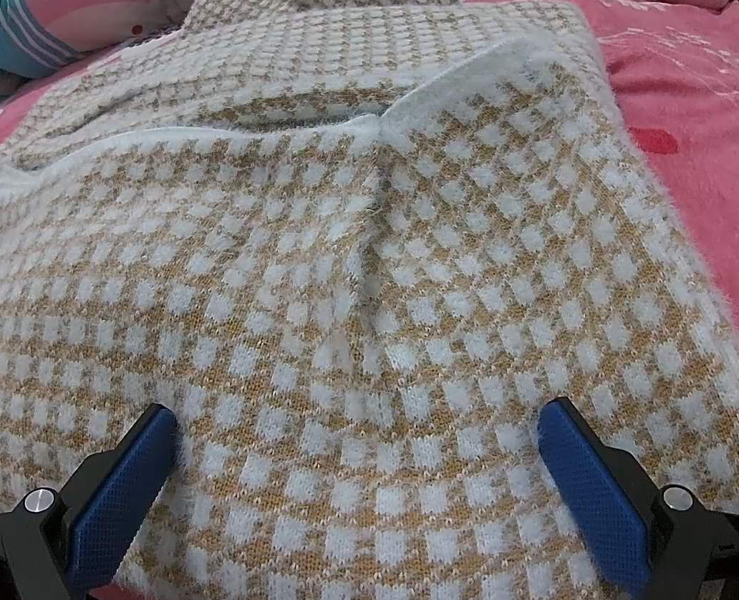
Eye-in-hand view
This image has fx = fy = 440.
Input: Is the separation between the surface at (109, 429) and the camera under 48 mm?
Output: no
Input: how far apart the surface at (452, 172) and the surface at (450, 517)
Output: 106 mm
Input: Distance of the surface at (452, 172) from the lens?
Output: 143 mm
